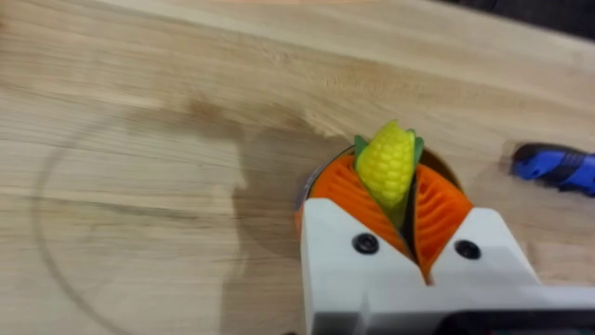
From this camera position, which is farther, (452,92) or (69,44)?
(452,92)

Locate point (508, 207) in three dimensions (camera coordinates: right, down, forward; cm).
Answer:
(26.0, 4.4, 41.2)

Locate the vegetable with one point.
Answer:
(388, 167)

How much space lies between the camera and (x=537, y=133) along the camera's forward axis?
427 millimetres

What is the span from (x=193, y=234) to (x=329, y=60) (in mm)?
223

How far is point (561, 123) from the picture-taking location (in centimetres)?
43.7

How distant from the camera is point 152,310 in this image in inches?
12.21

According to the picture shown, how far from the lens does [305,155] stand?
34.6 cm

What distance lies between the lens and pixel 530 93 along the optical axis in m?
0.423

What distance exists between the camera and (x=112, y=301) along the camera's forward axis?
301 millimetres

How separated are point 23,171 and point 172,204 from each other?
0.124 m

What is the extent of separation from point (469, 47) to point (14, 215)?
0.493m

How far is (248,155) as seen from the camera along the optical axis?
33.2 cm

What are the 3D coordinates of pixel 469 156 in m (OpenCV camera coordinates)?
(0.208, -0.017, 0.401)

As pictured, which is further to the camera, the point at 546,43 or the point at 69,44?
the point at 546,43

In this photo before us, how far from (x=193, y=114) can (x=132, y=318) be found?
0.193 metres

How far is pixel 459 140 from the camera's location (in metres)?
0.398
